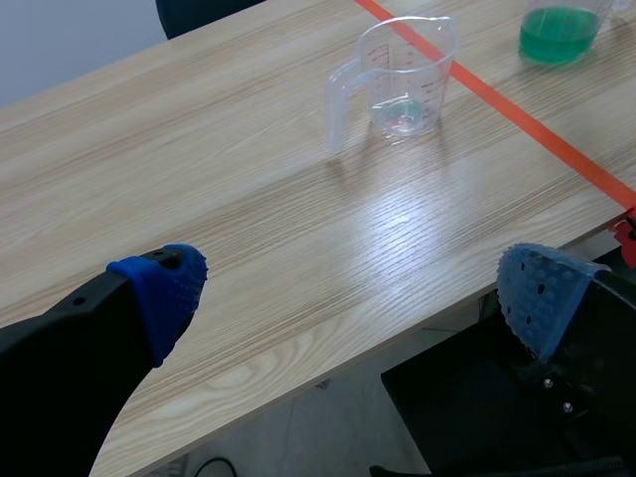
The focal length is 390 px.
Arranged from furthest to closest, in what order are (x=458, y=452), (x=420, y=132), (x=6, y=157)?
(x=6, y=157), (x=458, y=452), (x=420, y=132)

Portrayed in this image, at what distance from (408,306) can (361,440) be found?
71.7 centimetres

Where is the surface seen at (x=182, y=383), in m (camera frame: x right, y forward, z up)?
(-0.107, 0.300, -0.106)

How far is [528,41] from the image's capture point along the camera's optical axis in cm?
43.3

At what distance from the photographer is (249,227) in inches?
14.77

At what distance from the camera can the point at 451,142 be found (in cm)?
39.3

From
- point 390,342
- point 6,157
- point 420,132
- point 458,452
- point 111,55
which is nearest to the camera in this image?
point 390,342

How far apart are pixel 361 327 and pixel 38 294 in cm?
31.1

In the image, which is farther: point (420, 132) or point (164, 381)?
point (420, 132)

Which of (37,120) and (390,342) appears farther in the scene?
(37,120)

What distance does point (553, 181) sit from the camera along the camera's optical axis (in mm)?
346

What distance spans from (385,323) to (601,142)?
271mm

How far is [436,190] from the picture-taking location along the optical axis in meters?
0.363

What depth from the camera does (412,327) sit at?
0.297 m

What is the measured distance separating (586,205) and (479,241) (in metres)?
0.098

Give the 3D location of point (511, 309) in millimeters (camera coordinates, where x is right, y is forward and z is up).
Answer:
(51, 103, -17)

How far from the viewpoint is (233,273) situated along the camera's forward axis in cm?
34.9

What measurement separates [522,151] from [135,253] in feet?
1.268

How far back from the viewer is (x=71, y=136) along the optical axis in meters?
0.510

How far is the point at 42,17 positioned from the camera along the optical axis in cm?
69.8

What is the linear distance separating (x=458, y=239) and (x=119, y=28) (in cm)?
91.6

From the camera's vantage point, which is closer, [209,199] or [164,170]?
[209,199]

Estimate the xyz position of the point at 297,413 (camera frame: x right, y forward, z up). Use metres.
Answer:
(-0.058, 0.955, -0.412)
